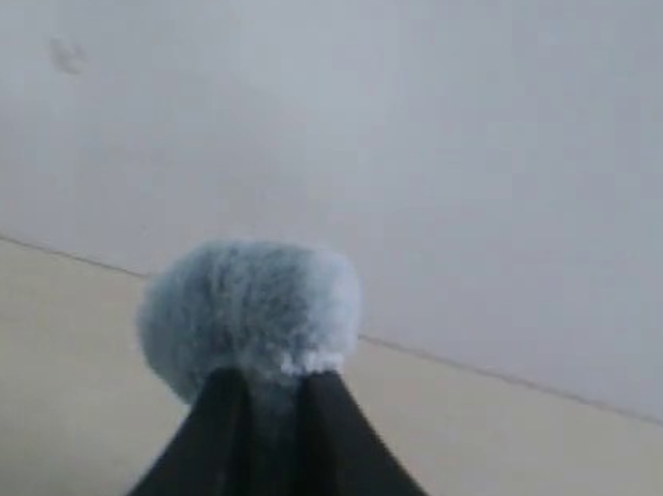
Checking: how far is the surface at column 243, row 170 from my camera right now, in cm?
66.2
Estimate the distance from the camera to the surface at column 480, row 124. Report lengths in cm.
57.8
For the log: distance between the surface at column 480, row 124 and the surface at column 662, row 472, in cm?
35.8
